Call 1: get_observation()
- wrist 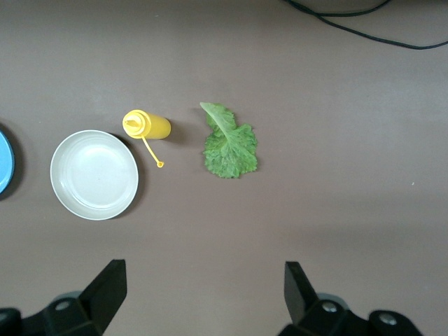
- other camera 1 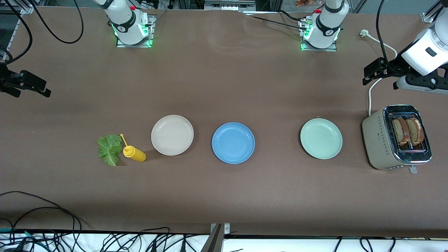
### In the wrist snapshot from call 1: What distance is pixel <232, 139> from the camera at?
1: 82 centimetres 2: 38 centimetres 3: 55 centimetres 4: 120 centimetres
3

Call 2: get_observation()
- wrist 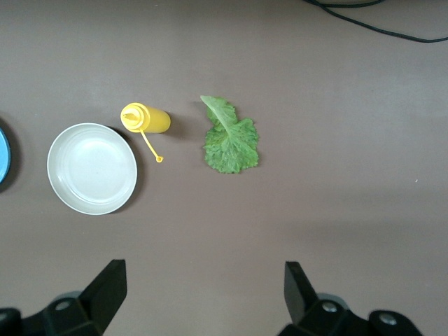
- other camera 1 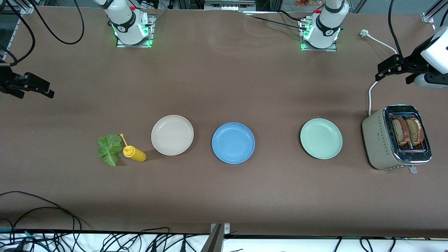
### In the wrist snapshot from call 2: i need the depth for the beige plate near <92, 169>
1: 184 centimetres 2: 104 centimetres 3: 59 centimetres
3

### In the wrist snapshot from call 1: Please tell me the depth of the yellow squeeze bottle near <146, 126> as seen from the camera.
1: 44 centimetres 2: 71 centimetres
1

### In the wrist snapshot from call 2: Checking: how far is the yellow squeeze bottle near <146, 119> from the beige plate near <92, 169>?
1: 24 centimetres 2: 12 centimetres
1

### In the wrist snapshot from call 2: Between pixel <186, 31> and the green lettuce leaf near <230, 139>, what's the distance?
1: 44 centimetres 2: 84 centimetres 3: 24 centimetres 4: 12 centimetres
3

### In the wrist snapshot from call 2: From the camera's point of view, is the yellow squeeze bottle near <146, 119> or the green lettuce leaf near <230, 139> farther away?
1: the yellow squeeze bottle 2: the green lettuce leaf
2

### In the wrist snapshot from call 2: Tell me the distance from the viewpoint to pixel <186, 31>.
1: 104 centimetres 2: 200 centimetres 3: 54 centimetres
3

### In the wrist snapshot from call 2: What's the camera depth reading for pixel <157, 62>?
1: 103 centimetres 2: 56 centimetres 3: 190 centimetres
2

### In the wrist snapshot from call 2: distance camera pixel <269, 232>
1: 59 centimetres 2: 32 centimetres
1

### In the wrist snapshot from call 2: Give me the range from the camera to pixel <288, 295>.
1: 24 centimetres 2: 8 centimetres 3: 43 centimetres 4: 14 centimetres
4

